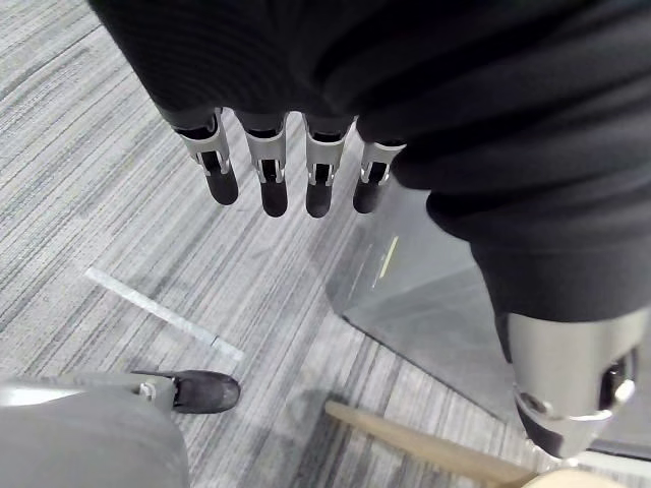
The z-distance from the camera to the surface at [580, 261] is 54mm.
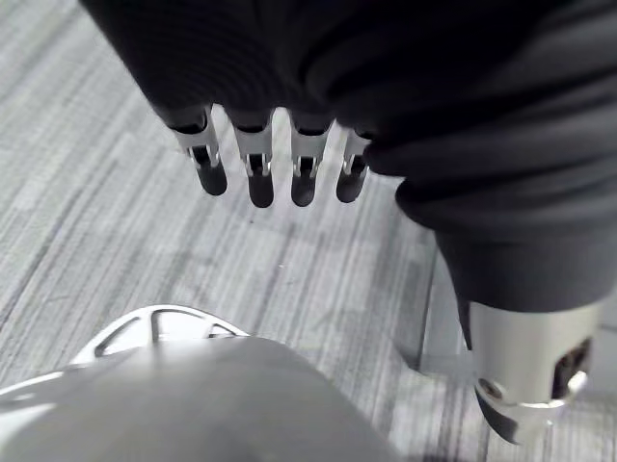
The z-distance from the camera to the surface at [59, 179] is 598mm.
